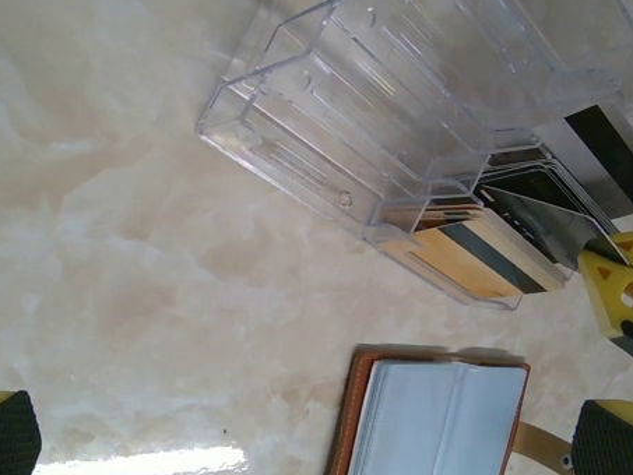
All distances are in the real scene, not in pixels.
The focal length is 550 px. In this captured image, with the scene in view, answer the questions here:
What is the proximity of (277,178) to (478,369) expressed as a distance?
0.596 ft

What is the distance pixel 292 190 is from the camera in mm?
243

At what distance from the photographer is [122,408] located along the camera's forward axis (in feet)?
0.699

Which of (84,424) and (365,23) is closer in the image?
(84,424)

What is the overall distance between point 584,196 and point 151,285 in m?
0.182

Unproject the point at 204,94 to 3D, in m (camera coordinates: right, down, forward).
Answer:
(-0.043, -0.056, 0.211)

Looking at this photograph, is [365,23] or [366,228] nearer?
[365,23]

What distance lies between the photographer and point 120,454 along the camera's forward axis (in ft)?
0.707

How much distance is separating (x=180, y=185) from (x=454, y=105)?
0.518 ft

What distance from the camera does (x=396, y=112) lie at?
0.885 feet

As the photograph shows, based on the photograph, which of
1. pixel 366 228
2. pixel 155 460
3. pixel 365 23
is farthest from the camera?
pixel 366 228

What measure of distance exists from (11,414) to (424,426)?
259 millimetres

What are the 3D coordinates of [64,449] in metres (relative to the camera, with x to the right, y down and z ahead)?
(-0.093, 0.079, 0.202)

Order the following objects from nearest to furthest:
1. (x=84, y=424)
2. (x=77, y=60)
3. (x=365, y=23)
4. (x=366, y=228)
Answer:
(x=77, y=60)
(x=84, y=424)
(x=365, y=23)
(x=366, y=228)

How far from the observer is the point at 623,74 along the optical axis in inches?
15.51

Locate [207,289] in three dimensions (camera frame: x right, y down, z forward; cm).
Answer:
(-4.5, 2.1, 22.6)

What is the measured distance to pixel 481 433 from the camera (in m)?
0.343

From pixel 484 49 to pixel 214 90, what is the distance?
6.50 inches

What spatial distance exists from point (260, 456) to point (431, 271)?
12.2cm

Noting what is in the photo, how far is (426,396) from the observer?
0.306 meters

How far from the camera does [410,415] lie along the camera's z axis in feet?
0.984

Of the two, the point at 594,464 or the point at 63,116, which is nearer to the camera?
the point at 594,464

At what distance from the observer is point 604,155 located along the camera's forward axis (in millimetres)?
228
